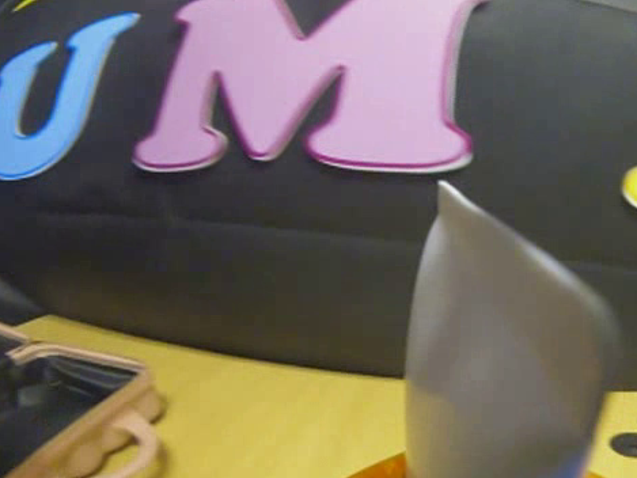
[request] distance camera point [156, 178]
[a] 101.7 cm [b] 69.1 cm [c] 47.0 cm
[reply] [c]
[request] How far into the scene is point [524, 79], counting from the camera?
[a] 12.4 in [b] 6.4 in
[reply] [a]
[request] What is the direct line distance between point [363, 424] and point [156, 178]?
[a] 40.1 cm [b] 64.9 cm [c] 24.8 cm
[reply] [a]
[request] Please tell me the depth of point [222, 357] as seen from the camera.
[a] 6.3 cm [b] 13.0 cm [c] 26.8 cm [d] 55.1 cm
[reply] [d]
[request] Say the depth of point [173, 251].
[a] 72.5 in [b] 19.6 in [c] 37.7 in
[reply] [b]
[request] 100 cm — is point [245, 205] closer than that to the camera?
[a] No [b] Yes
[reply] [b]
